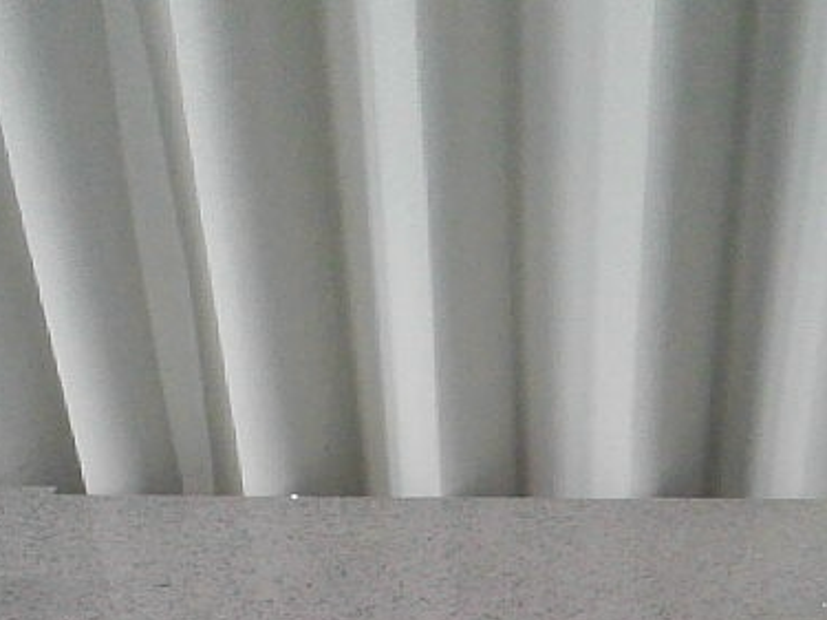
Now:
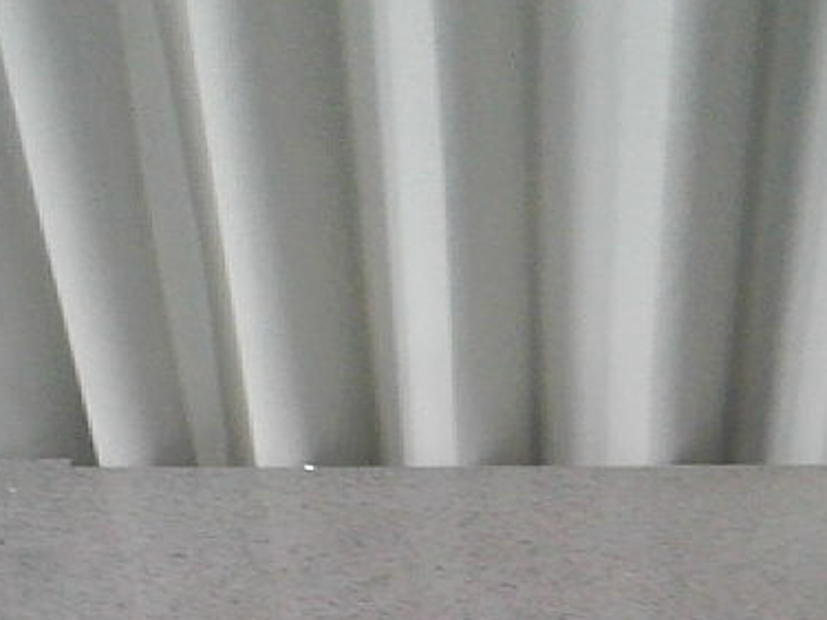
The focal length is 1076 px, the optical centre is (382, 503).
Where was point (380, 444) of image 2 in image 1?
[365, 476]
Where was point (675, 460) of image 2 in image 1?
[657, 493]
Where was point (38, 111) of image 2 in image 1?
[29, 143]
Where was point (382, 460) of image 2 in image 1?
[367, 490]
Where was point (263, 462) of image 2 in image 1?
[249, 491]
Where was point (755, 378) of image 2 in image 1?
[737, 413]
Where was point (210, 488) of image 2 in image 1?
[196, 517]
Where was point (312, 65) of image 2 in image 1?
[302, 101]
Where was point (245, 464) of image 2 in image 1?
[231, 493]
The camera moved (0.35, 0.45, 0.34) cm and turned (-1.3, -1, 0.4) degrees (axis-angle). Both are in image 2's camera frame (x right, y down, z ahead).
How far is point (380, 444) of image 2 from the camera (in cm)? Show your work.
Same point in image 1: (365, 476)
Lens distortion: small
Without the rotation = (365, 476) rotated by (1.3, 1, -0.4) degrees = (384, 452)
Shift in y = 452 - 444 = 8 px, too small to triangulate
Depth by eye ≈ 78.5 cm
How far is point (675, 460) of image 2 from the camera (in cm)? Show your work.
Same point in image 1: (657, 493)
Lens distortion: small
Without the rotation = (657, 493) rotated by (1.3, 1, -0.4) degrees = (677, 466)
Shift in y = 466 - 460 = 6 px, too small to triangulate
Depth by eye ≈ 72.8 cm
